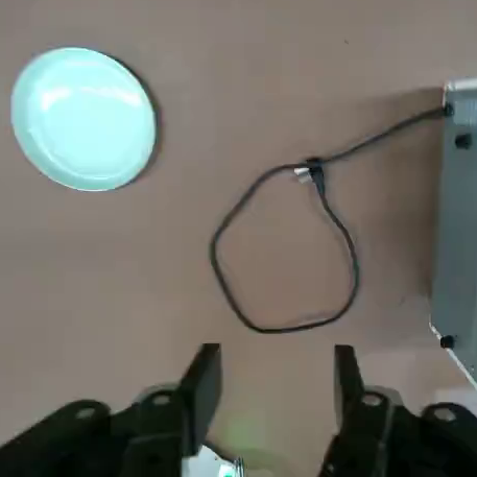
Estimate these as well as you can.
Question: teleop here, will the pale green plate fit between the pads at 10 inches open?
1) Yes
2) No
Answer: 1)

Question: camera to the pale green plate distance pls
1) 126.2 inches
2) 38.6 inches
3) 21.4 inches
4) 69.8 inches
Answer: 3)

